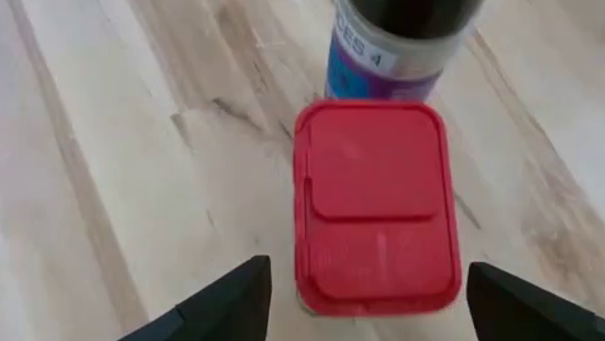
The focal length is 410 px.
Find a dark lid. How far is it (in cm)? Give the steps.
Location: (421, 6)
Endpoints: (355, 6), (477, 6)
Apparent span = 477 − 355 = 122 px
Physical span ≈ 3.5 cm
Distance from the camera = focal length × physical span ÷ apparent span = 410 × 3.5 ÷ 122 = 11.8 cm
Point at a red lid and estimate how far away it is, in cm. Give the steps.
Location: (378, 266)
Endpoints: (375, 102), (378, 314)
Apparent span = √((378 − 375)² + (314 − 102)²) = 212 px
Physical span ≈ 6.3 cm
Distance from the camera = focal length × physical span ÷ apparent span = 410 × 6.3 ÷ 212 = 12.2 cm
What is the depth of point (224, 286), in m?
0.086
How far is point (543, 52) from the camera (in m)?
0.239
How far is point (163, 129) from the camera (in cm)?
20.6
